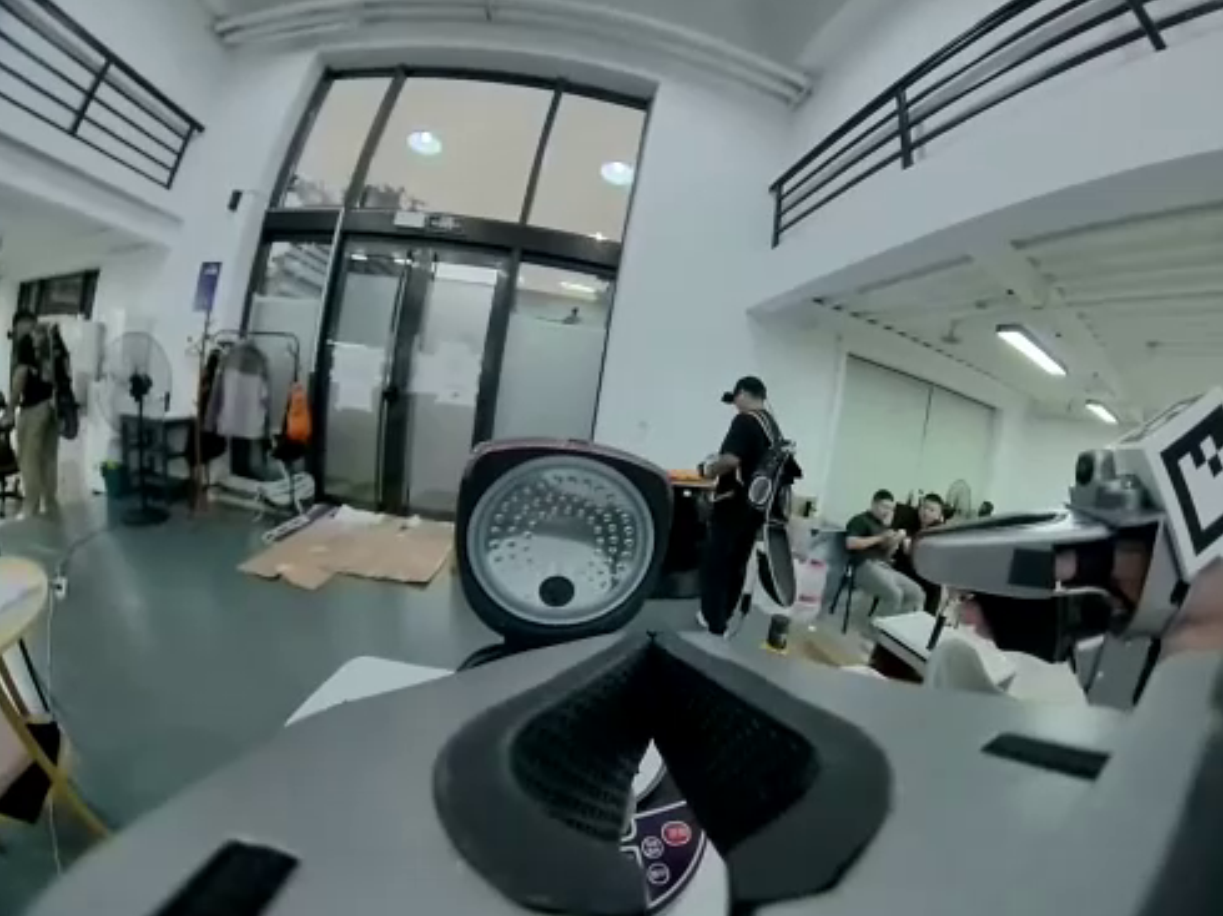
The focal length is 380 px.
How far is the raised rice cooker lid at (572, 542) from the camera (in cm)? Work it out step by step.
Real size: about 26.6 cm
Opposite edges: (455, 542), (670, 542)
Size in the image = 670 - 455 = 215 px
Distance = focal length * real size / size in the image = 380 * 26.6 / 215 = 47.0 cm
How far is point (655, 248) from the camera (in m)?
3.044
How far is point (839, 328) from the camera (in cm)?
349.0
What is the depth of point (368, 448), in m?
2.862
